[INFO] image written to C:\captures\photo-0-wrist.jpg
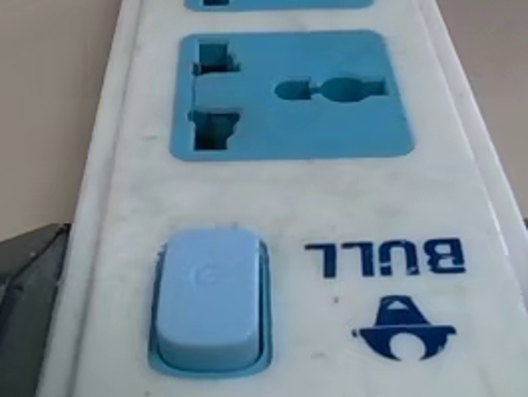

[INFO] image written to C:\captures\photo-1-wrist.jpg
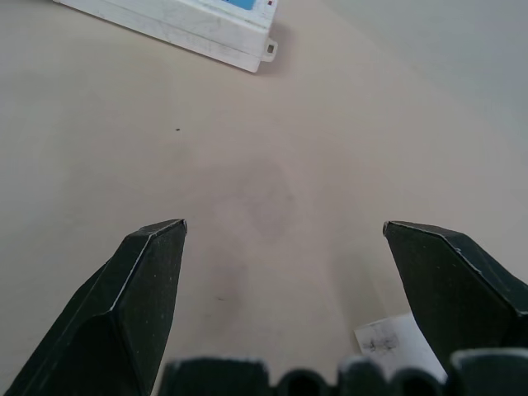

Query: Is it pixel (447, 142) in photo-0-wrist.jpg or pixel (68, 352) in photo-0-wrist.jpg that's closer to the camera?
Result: Pixel (68, 352) in photo-0-wrist.jpg.
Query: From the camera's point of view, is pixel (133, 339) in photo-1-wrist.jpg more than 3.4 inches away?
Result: No.
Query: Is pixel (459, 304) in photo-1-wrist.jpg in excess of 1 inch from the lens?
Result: Yes.
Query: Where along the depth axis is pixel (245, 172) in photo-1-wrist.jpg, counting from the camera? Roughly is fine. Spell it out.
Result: Seven inches.
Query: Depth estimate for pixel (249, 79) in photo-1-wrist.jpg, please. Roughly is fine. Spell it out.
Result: Nine inches.
